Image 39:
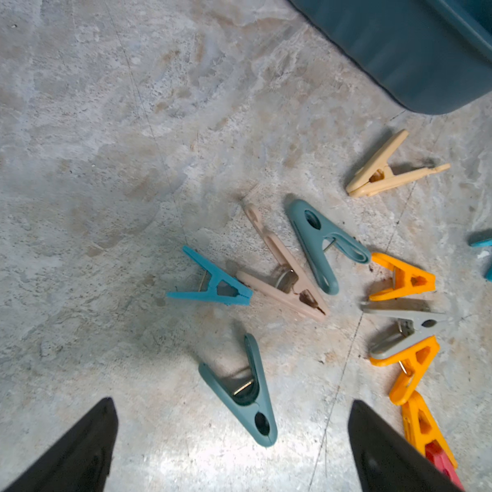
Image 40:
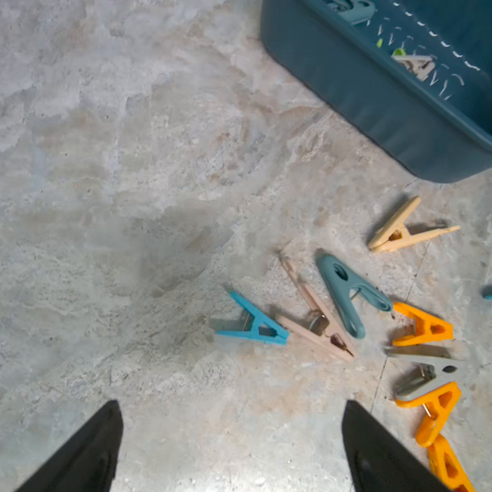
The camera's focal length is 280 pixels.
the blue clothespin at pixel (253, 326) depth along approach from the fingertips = 0.078 metres.
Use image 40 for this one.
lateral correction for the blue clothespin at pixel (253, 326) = Right.
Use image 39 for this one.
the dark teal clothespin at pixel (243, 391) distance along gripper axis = 0.045 metres.
